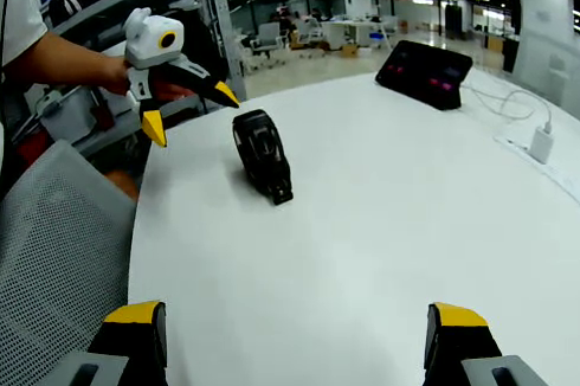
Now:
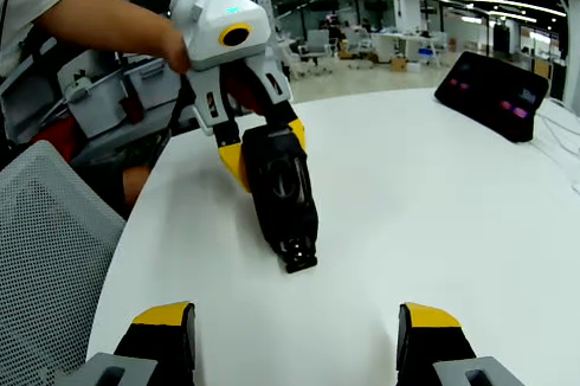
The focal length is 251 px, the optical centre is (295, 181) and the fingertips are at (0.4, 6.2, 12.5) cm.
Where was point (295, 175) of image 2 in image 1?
[273, 140]
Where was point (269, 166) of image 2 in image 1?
[256, 134]
